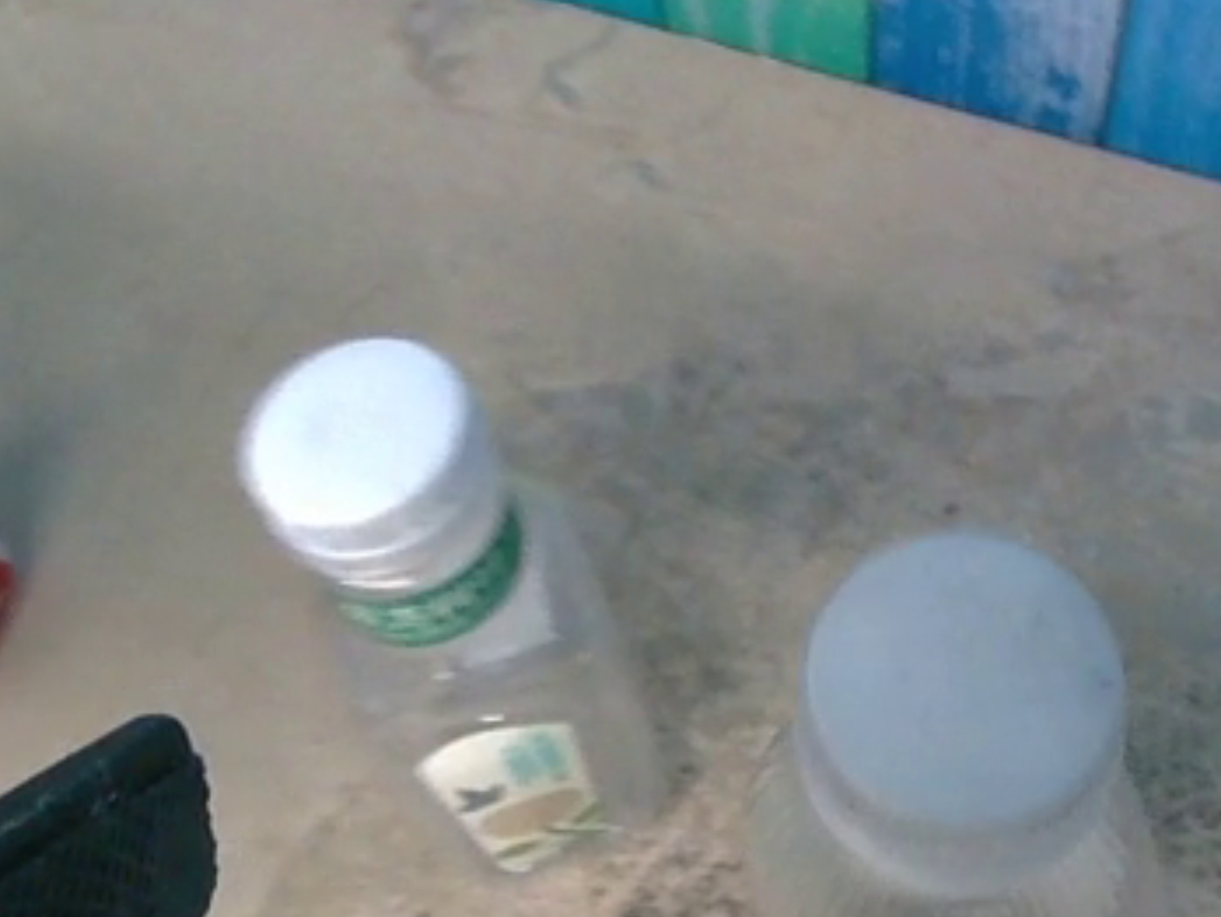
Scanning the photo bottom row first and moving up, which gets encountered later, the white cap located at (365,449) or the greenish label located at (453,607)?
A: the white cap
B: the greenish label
A
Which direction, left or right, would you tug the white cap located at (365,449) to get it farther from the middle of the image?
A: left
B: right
A
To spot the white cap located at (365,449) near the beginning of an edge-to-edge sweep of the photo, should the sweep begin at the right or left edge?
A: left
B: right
A
